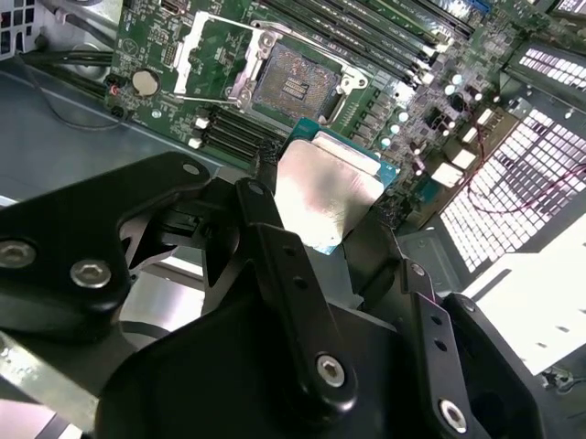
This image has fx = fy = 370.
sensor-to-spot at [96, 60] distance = 11.8in
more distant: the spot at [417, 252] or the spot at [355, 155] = the spot at [417, 252]
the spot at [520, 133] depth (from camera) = 10.7in
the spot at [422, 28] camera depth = 10.7in
